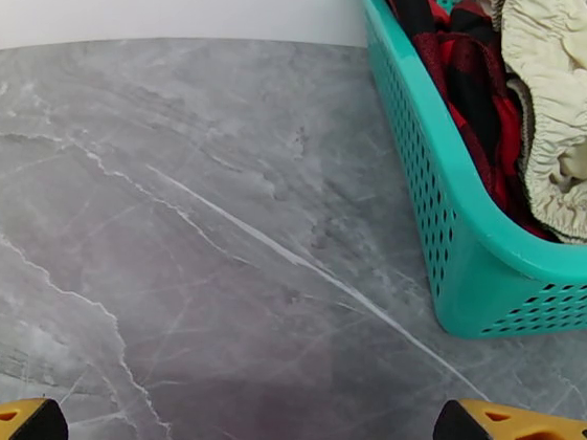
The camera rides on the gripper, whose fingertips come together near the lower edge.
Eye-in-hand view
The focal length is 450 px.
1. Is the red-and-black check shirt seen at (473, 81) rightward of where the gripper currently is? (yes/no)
Yes
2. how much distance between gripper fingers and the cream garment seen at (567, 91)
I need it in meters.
0.183m
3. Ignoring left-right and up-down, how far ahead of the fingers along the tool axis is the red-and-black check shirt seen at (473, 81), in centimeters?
13.6cm
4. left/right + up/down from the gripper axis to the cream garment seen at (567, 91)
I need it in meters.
0.139m right / 0.063m up
